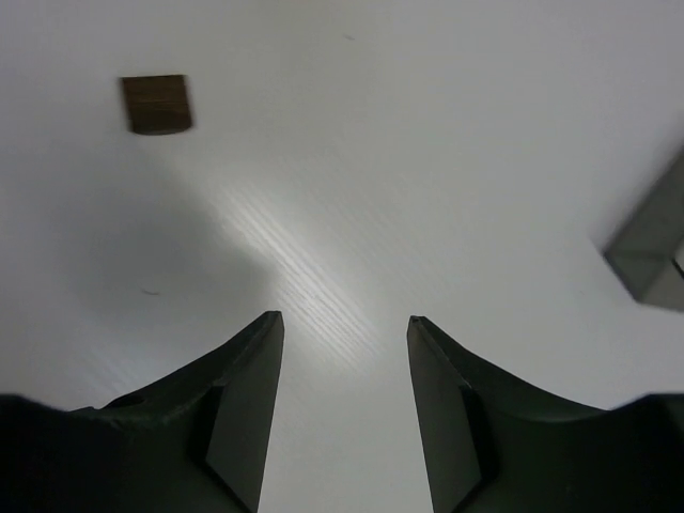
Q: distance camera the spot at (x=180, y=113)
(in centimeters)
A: That's 23.8 centimetres.
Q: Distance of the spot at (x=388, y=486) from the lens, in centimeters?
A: Depth: 32.1 centimetres.
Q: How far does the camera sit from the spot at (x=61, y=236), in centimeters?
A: Its depth is about 23.9 centimetres.
